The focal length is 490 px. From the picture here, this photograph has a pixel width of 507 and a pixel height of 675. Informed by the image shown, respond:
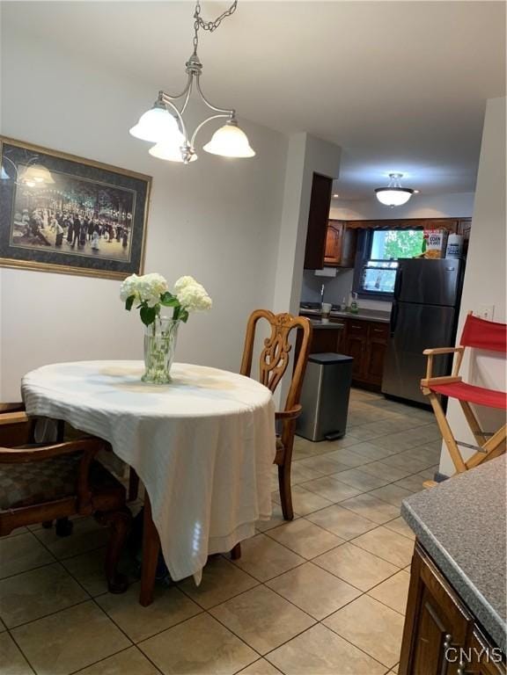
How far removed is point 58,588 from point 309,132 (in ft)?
11.2

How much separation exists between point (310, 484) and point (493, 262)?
5.78ft

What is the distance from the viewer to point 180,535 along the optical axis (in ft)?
5.59

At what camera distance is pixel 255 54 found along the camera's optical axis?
256cm

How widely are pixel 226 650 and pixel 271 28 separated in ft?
8.40

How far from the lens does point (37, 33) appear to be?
8.43 ft

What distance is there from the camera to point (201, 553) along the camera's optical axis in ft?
5.64

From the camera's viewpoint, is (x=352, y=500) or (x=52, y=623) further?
(x=352, y=500)

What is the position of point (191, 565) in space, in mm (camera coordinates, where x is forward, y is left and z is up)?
(1708, 217, -798)

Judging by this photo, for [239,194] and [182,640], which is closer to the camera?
[182,640]

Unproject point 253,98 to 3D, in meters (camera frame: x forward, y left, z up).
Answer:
(3.20, 0.00, 1.56)

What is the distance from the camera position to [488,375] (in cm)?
302

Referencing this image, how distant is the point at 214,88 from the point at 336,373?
2.23 metres

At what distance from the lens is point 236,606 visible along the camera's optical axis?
5.99 ft

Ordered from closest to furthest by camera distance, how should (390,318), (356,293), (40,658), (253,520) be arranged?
1. (40,658)
2. (253,520)
3. (390,318)
4. (356,293)

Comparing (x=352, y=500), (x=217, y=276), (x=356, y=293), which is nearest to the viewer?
(x=352, y=500)

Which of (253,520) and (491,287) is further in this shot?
(491,287)

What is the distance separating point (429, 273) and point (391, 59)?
3.18m

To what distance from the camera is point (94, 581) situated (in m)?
1.90

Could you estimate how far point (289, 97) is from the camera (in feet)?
10.2

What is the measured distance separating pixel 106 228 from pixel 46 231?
37 centimetres

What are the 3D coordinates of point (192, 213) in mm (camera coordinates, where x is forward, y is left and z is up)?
(3490, 437, 890)

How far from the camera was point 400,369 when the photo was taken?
18.1 feet
